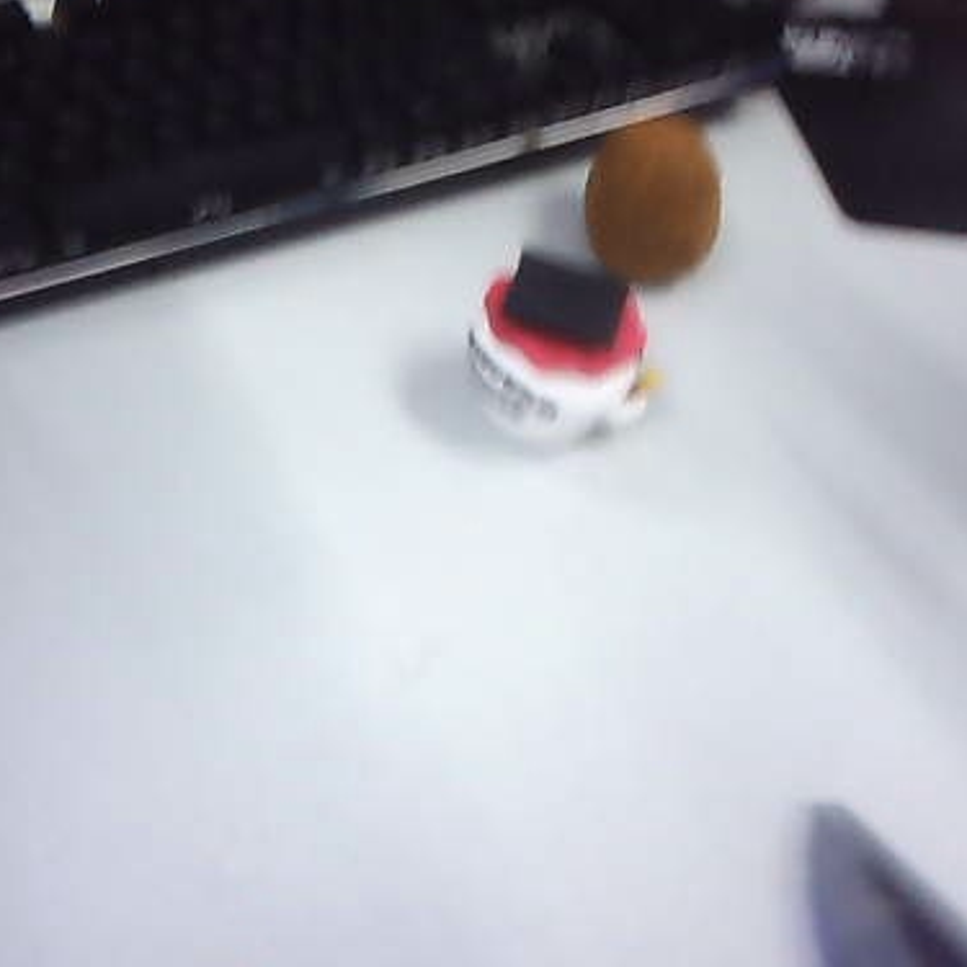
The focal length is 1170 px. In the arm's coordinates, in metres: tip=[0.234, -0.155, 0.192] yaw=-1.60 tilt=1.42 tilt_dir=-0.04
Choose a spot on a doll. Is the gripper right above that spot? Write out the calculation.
Doll: at (558, 349)
Going straight down, the gripper lands: below the picture
Error right in the picture ≈ 0.061 m
Error up in the picture ≈ 0.220 m
Picture right, in the arm's axes = (cos(yaw), sin(yaw)) = (cos(-1.60), sin(-1.60)) = (-0.029, -1.000)
Picture up, in the arm's axes = (-sin(yaw), cos(yaw)) = (1.000, -0.029)
Move = error right × picture right + error up × picture up = 0.061 × (-0.029, -1.000) + 0.220 × (1.000, -0.029) = (0.218, -0.067) m
New position = tip + move = (0.234, -0.155) + (0.218, -0.067) = (0.452, -0.222) m
Distance to move = √(0.218² + (-0.067)²) = 0.228 m
Lined up (within 0.02 m)? 0.228 ≥ 0.02, so no
